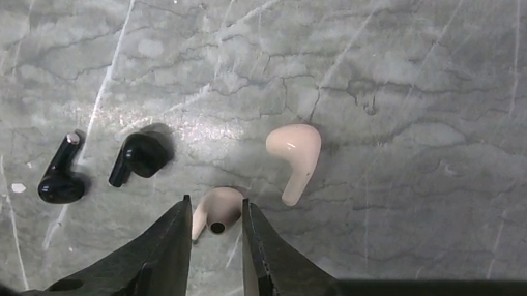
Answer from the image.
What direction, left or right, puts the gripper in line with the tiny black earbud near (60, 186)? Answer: left
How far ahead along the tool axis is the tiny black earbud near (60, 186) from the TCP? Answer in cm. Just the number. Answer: 2.0
